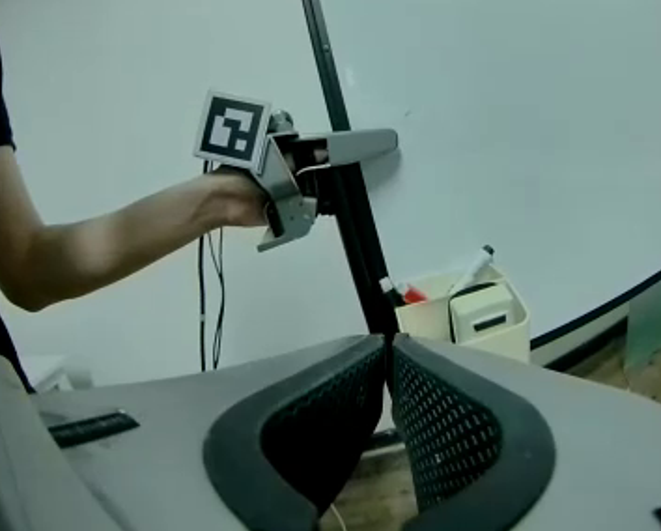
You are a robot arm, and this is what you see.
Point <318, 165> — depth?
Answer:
Its depth is about 25.4 cm.
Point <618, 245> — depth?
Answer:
Its depth is about 26.5 cm.
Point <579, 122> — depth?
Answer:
Its depth is about 22.4 cm.
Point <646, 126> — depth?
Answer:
Its depth is about 19.9 cm.
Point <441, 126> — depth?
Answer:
Its depth is about 25.7 cm.
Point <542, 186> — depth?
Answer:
Its depth is about 25.8 cm.
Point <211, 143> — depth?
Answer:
Roughly 22.9 cm from the viewpoint.
